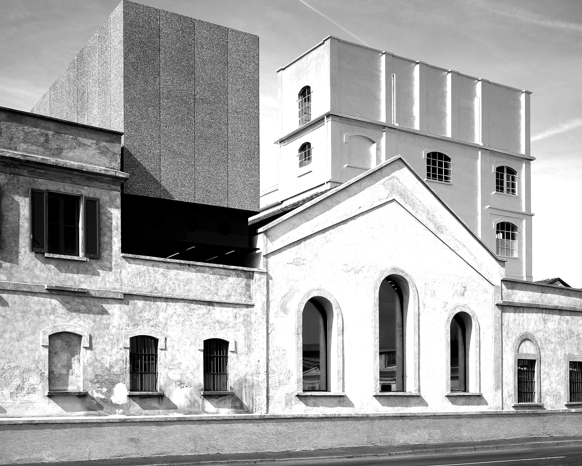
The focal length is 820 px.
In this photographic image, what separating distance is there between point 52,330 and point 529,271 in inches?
1641

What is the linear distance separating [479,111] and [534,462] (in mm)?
37332

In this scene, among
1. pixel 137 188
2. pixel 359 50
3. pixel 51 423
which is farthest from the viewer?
pixel 359 50

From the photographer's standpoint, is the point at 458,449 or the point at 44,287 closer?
the point at 44,287

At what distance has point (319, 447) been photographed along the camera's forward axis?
81.4ft

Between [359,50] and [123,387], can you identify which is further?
[359,50]

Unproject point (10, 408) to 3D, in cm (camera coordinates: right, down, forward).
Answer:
(-683, 427, 2000)

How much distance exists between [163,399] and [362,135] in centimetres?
3030

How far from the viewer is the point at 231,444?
2317 cm

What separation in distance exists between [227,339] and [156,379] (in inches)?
96.1

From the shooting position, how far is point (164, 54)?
82.8 feet

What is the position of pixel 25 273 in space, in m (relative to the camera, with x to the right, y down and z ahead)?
(-6.72, 1.03, 20.79)

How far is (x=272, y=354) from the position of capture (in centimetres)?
2472

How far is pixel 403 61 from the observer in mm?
51684

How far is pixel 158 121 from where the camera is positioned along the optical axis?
24.8 meters

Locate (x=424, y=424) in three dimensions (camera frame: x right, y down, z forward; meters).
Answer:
(4.37, 6.27, 27.26)

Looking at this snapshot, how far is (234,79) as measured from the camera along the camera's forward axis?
26.8 metres

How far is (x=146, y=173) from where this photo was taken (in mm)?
24403

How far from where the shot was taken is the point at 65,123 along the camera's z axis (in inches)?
868

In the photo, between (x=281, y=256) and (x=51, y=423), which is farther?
(x=281, y=256)

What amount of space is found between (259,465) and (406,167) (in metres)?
12.2

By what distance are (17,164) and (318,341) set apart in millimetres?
10773

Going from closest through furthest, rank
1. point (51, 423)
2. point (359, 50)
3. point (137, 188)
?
point (51, 423)
point (137, 188)
point (359, 50)
